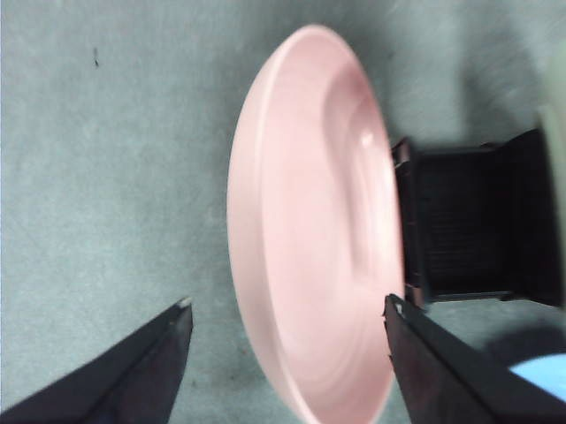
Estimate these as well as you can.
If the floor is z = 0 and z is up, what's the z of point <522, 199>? Its height is 0.038 meters.
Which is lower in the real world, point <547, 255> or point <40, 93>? It's point <40, 93>.
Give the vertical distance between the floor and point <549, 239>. Its height is 0.071 meters.
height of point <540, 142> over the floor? It's 0.078 meters up.
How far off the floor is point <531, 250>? It's 0.045 meters up.
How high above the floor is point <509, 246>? It's 0.016 meters up.
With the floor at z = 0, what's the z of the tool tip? The tips are 0.187 meters up.
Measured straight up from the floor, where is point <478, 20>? Its height is 0.000 meters.
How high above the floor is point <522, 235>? It's 0.033 meters up.
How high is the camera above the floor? It's 0.312 meters up.
